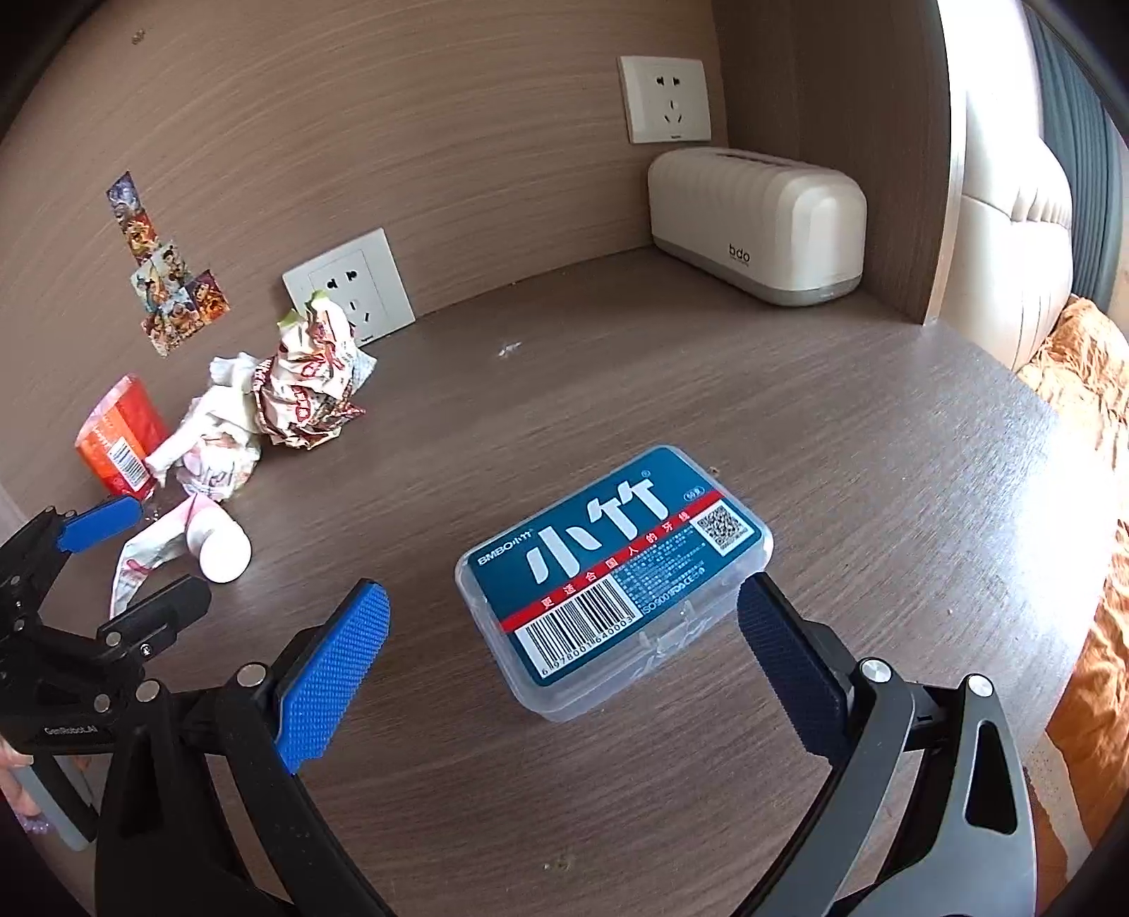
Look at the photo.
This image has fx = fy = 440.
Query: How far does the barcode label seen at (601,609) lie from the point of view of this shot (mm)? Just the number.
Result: 106
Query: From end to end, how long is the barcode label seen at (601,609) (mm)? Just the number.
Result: 29
